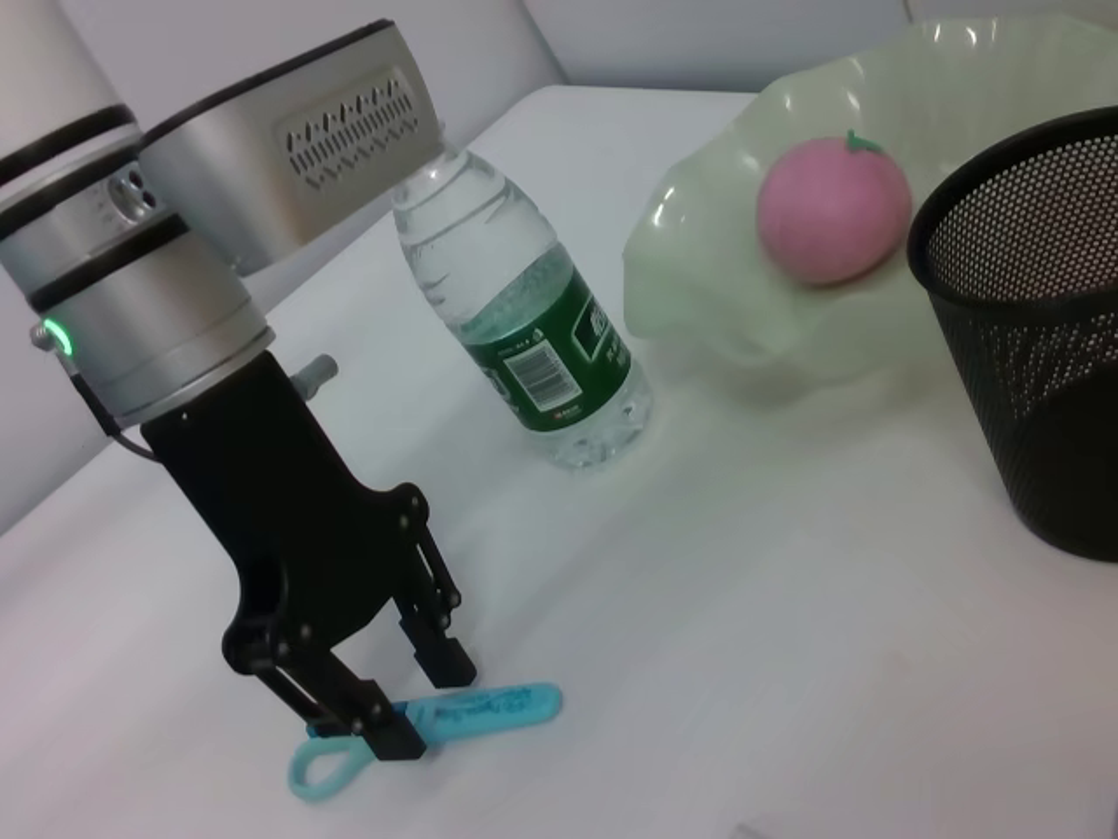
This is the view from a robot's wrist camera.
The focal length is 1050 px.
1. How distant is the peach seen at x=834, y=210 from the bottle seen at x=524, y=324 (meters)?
A string stretched from the bottle seen at x=524, y=324 to the peach seen at x=834, y=210 would measure 0.14 meters.
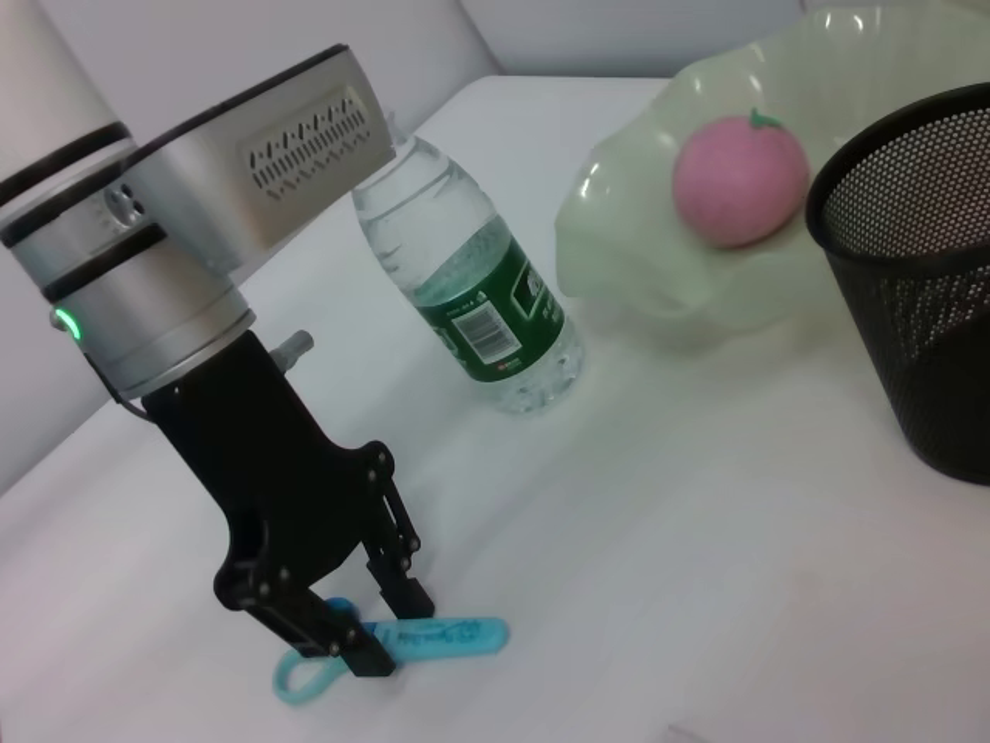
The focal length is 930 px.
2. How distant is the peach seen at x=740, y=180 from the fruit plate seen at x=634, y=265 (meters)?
A string stretched from the fruit plate seen at x=634, y=265 to the peach seen at x=740, y=180 would measure 0.07 meters.
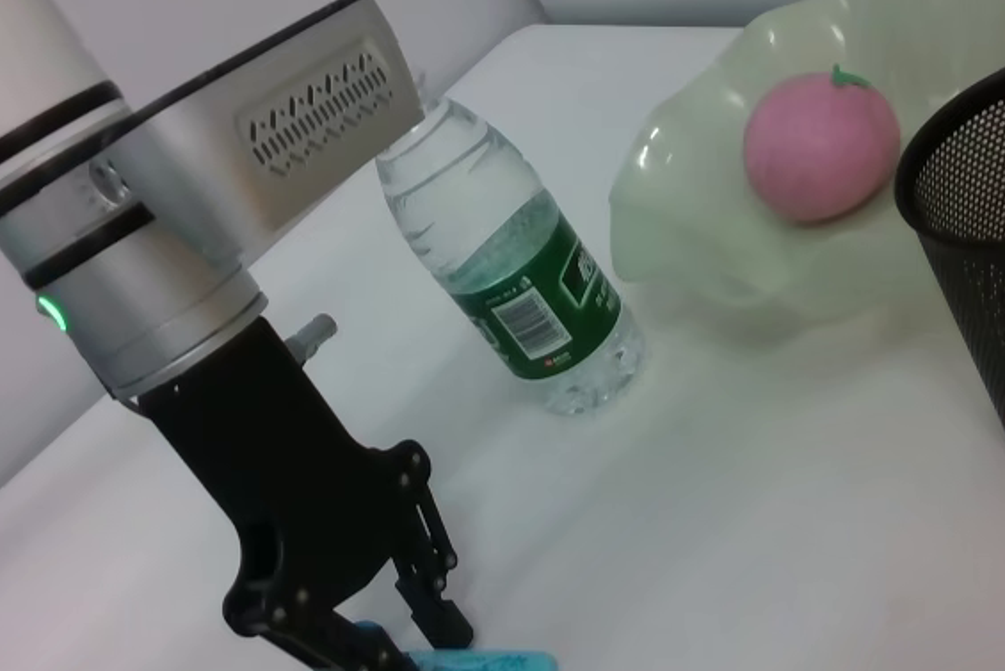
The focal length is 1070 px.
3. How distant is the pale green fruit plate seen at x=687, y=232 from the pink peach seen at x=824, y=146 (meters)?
A string stretched from the pink peach seen at x=824, y=146 to the pale green fruit plate seen at x=687, y=232 would measure 0.07 meters.
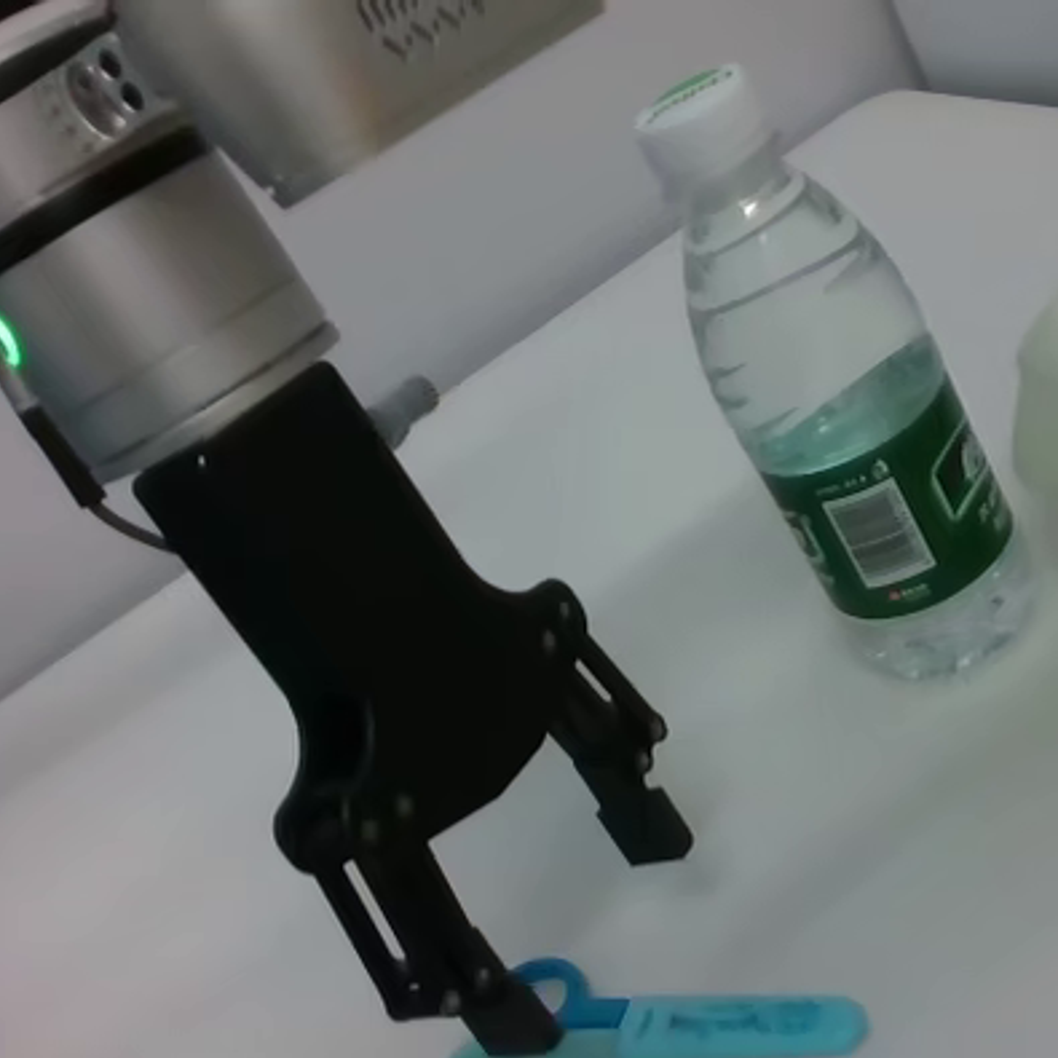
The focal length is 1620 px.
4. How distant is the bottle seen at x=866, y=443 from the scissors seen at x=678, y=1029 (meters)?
A string stretched from the scissors seen at x=678, y=1029 to the bottle seen at x=866, y=443 would measure 0.16 meters.
